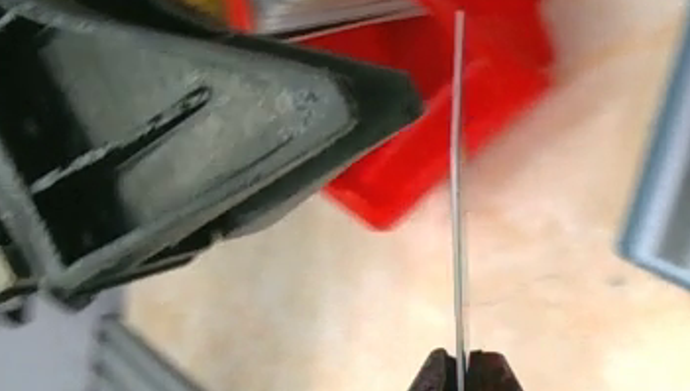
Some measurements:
From the camera's point of view, which is nearer: the point at column 225, row 10 or the point at column 423, row 354? Use a full sentence.
Depth-wise, of the point at column 225, row 10 and the point at column 423, row 354, the nearer is the point at column 423, row 354.

Checking: how far is the point at column 217, row 258 from the point at column 89, row 30? Use a full sentence.
In the real scene, the point at column 217, row 258 and the point at column 89, row 30 are separated by 16.0 inches, point to point.

Depth to the point at column 268, row 142, please. Use a full sentence.
The range from the camera to the point at column 268, row 142 is 7.9 inches.

How much farther from the viewer is the point at column 217, row 258 than the point at column 89, row 30? Use a full sentence.
From the camera, the point at column 217, row 258 is more distant than the point at column 89, row 30 by 15.7 inches.

Checking: how far is the point at column 423, row 354 from the point at column 268, row 142? Use a full sentence.
The distance of the point at column 423, row 354 from the point at column 268, row 142 is about 9.2 inches.

How far does the point at column 451, row 376 lie from the point of view of this shot? Use a full sentence.
The point at column 451, row 376 appears at a camera distance of 5.0 inches.

